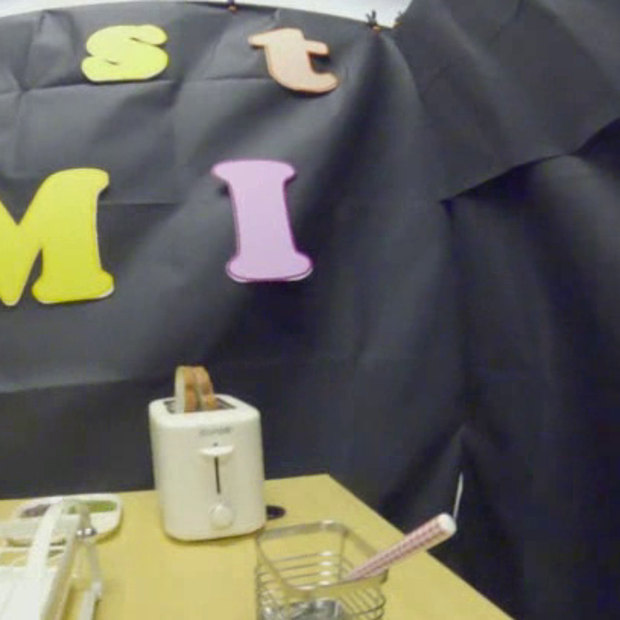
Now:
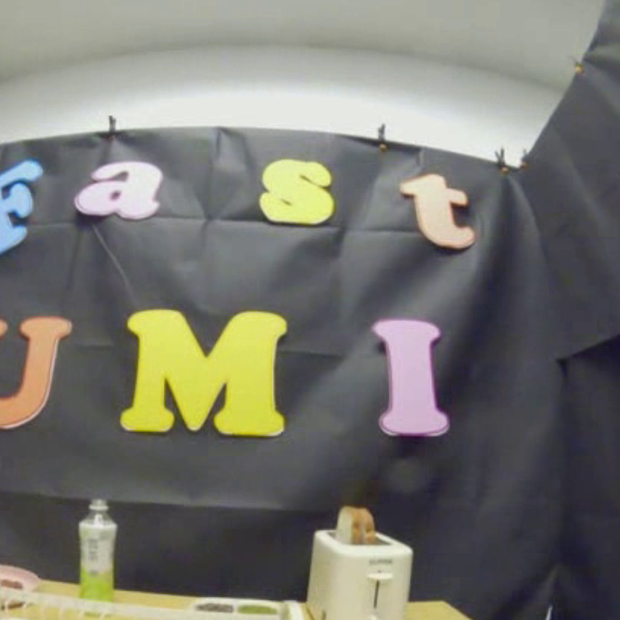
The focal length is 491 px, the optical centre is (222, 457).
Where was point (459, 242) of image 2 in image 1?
[318, 86]
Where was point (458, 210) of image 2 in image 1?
[317, 59]
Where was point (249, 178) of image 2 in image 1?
[72, 47]
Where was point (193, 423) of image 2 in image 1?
[10, 297]
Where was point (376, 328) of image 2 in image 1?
[216, 171]
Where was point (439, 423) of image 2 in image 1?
[301, 266]
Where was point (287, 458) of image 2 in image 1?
[122, 321]
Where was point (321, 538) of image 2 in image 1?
[154, 410]
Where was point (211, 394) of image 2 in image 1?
[27, 263]
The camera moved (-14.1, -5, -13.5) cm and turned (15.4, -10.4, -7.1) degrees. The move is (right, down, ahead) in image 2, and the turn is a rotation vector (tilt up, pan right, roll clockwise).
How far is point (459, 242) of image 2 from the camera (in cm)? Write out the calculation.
In image 1: (318, 86)
Lens distortion: too large to triangulate
Depth ≈ 98.5 cm
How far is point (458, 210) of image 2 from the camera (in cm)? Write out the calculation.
In image 1: (317, 59)
Lens distortion: too large to triangulate
Depth ≈ 99.2 cm
